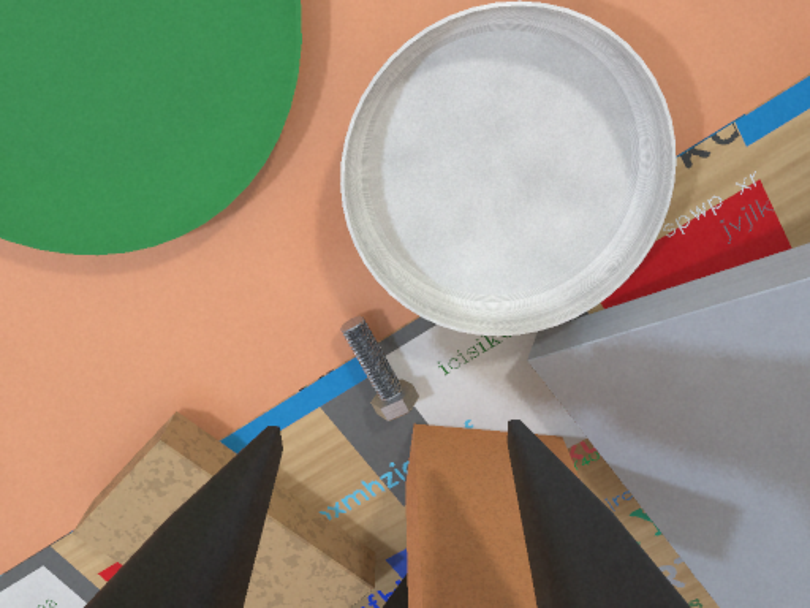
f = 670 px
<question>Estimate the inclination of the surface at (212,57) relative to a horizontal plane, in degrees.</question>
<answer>0</answer>
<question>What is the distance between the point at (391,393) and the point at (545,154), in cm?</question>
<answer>10.2</answer>
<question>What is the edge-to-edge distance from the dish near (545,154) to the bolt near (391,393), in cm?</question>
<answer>2.0</answer>
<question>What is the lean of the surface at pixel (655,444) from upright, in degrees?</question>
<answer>60</answer>
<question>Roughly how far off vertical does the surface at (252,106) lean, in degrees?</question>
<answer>68</answer>
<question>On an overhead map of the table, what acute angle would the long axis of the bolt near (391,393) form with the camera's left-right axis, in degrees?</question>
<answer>64</answer>
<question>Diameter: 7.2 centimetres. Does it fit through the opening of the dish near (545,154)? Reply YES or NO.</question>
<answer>YES.</answer>
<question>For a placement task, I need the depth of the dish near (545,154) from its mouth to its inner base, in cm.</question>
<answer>1.8</answer>
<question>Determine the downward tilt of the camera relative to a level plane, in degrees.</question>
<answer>67</answer>
